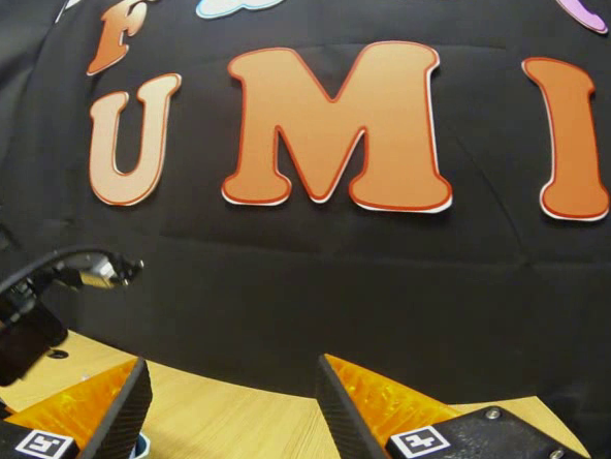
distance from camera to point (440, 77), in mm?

approximately 427 millimetres

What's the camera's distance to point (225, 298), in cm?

approximately 54 centimetres

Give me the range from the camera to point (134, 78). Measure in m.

approximately 0.61 metres

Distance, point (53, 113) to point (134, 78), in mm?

approximately 318 millimetres

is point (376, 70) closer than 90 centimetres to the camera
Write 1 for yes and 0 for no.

1

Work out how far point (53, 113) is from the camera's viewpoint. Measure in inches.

approximately 26 inches

